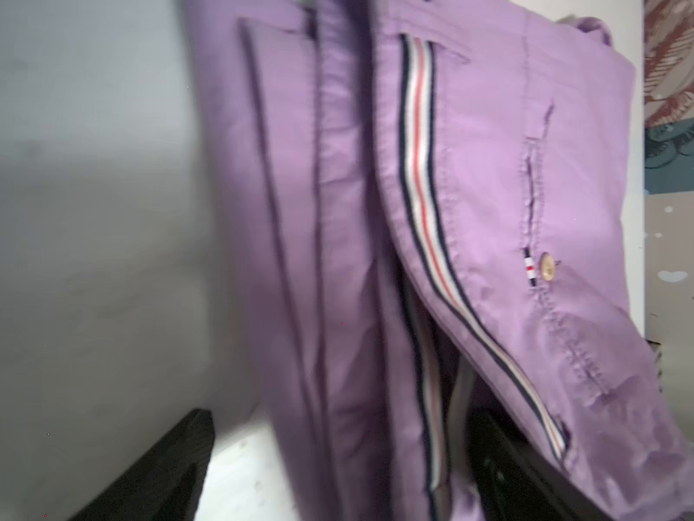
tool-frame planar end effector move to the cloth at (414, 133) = right: 23 mm; up: 78 mm
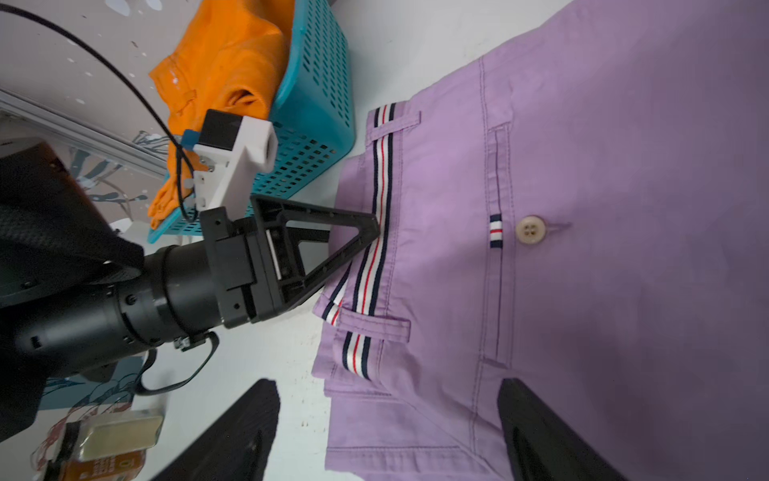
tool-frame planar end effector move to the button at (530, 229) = right: 84 mm; up: 21 mm
